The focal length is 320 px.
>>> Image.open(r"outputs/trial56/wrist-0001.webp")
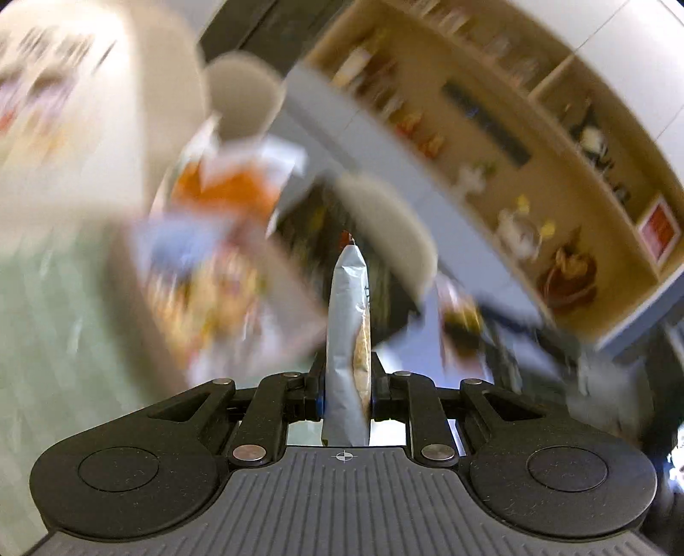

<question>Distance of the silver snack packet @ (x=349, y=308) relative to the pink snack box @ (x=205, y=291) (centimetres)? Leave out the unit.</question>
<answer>27.4</answer>
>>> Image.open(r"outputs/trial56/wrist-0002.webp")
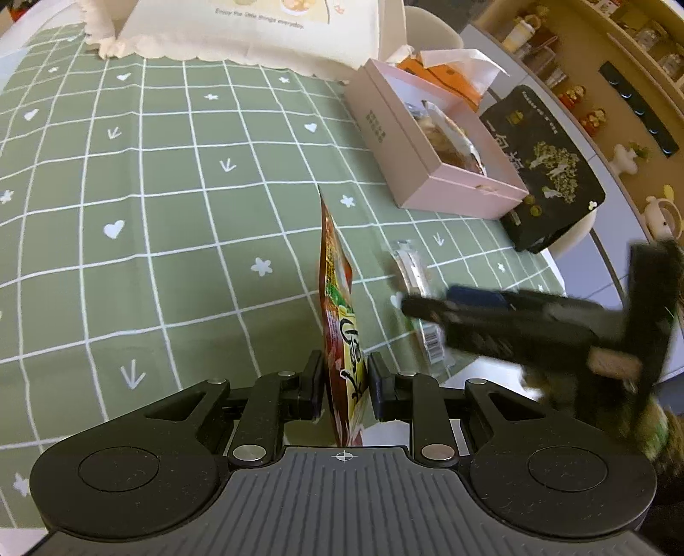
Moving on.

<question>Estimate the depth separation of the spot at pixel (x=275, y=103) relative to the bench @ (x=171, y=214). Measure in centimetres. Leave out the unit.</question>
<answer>10.7</answer>
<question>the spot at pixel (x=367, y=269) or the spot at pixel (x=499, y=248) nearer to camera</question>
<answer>spot at pixel (x=367, y=269)</answer>
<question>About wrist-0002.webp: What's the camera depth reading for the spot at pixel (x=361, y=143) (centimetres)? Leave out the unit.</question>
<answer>34.2</answer>
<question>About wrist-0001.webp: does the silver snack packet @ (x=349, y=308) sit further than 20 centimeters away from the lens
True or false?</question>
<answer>false</answer>
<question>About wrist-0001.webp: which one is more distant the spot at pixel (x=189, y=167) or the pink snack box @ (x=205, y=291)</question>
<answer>spot at pixel (x=189, y=167)</answer>
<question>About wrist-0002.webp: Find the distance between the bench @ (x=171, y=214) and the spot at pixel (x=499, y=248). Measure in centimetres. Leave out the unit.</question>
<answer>37.8</answer>
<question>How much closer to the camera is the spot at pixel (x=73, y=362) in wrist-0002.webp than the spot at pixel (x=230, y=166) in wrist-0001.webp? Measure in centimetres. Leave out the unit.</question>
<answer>26.6</answer>
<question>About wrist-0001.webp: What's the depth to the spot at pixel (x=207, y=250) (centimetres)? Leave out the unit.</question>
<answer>39.3</answer>
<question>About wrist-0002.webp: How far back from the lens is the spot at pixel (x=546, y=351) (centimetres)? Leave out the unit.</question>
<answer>14.4</answer>
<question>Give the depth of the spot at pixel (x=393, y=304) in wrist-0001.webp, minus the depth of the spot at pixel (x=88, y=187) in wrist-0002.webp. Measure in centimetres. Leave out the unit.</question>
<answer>21.4</answer>
